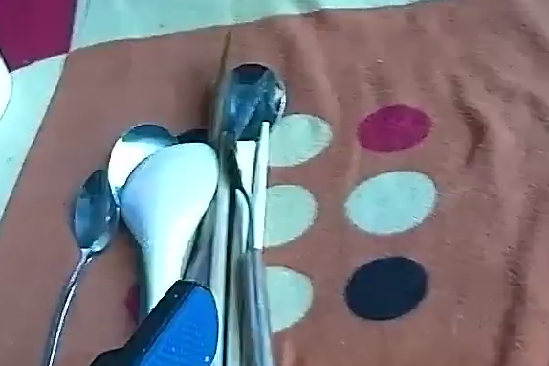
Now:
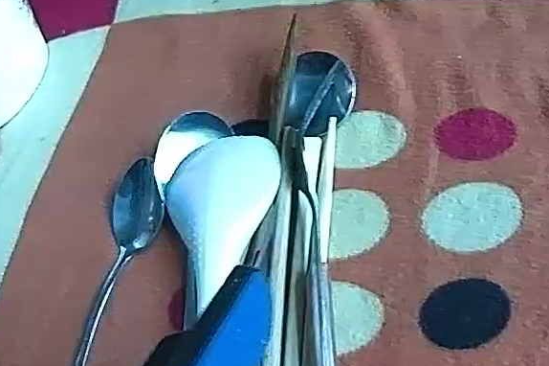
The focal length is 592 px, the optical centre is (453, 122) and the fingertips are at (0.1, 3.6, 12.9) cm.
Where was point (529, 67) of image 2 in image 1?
[443, 65]
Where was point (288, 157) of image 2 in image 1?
[225, 159]
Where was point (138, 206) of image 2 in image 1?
[96, 212]
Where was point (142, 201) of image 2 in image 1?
[100, 207]
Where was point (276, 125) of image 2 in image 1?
[214, 131]
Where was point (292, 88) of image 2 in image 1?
[230, 98]
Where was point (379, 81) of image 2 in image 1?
[307, 87]
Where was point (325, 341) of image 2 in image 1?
[262, 320]
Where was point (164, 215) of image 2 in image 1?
[119, 218]
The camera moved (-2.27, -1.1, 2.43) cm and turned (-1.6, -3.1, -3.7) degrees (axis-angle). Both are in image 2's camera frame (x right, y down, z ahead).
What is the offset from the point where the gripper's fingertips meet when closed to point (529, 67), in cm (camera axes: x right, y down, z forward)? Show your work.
In image 1: (443, 65)
Lens distortion: small
Without the rotation = (443, 65) rotated by (1.6, 3.1, 3.7) degrees = (479, 49)
Parallax in x = 479 − 529 = -50 px
Pixels from centre = 479 − 453 = 26 px
Depth = (focal length × move right − pixels from centre × move ahead) / parallax = (592 × (-2.27) − 26 × 2.43) / (-50) = (-1343.84 − 63.18) / (-50) = -1407.02 / (-50) = 28.1 cm
Right of the camera = (x − centre x) × depth / focal length = (529 − 453) × 28.1 / 592 = 3.6 cm
Down from the camera = (y − centre y) × depth / focal length = (67 − 122) × 28.1 / 592 = -2.6 cm
Offset = (right, down, depth) − fingertips = (3.6, -2.6, 28.1) − (0.1, 3.6, 12.9) = (3.5, -6.2, 15.2) cm
Would the fingertips close on that exact spot? no
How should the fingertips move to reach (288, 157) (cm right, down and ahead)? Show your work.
In image 1: (225, 159)
Lens distortion: noticeable, but triangulation still works here
Without the rotation = (225, 159) rotated by (1.6, 3.1, 3.7) degrees = (260, 128)
Parallax in y = 128 − 157 = -29 px
Pixels from centre = 128 − 122 = 6 px
Depth = (focal length × move down − pixels from centre × move ahead) / parallax = (592 × (-1.1) − 6 × 2.43) / (-29) = (-651.2 − 14.58) / (-29) = -665.78 / (-29) = 23.0 cm
Right of the camera ≈ -6.6 cm
Down from the camera ≈ 1.4 cm
Offset = (right, down, depth) − fingertips = (-6.6, 1.4, 23.0) − (0.1, 3.6, 12.9) = (-6.7, -2.2, 10.1) cm
Would the fingertips close on that exact spot? no
